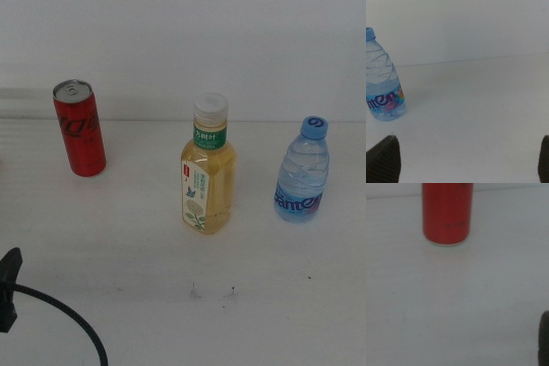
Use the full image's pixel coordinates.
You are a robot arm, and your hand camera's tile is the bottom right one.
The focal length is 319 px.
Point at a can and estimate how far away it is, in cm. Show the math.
Position in the image: (449, 186)
Endpoints: (422, 186), (472, 186)
Size in the image = 472 - 422 = 50 px
True size ≈ 5.2 cm
Depth = focal length · true size / size in the image = 319 · 5.2 / 50 = 33.2 cm
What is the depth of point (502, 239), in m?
0.38
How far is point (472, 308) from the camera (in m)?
0.29
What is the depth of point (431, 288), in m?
0.31
